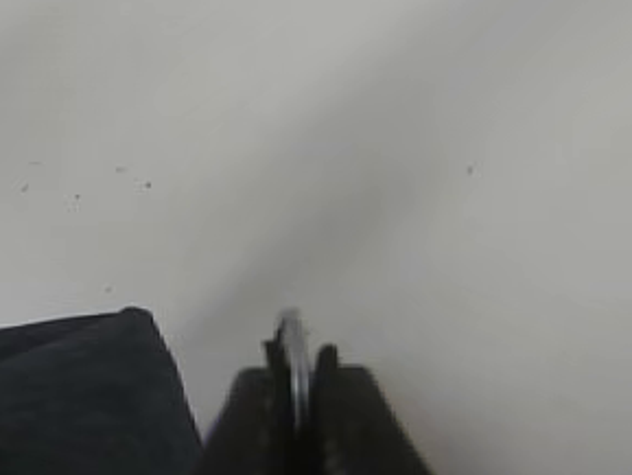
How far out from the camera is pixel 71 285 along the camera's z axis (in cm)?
34.6

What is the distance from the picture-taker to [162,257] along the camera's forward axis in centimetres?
33.8

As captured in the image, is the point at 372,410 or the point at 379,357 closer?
the point at 372,410

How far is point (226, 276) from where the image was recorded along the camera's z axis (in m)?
0.324

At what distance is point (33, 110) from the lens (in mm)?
398

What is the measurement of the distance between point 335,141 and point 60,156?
0.349ft

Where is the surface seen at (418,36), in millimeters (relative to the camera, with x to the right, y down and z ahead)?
(33, -65, 346)

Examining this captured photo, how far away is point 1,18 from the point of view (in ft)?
1.430

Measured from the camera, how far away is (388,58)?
1.137 ft

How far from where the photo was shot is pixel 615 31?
318 millimetres

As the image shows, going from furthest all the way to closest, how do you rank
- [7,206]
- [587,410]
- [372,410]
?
1. [7,206]
2. [587,410]
3. [372,410]

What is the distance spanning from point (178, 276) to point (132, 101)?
8.2 centimetres

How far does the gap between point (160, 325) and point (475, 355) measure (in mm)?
99

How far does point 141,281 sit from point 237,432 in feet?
0.793

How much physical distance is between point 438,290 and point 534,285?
0.026 meters

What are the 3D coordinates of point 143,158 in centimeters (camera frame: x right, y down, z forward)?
(-5.9, -2.7, 36.4)

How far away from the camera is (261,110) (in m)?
0.355

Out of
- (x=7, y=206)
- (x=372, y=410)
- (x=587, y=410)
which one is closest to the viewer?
(x=372, y=410)

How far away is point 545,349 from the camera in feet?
0.899

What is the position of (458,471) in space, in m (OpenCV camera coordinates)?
(0.035, 0.057, 0.265)

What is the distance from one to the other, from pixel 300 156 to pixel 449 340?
8.5cm

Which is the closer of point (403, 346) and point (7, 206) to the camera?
point (403, 346)
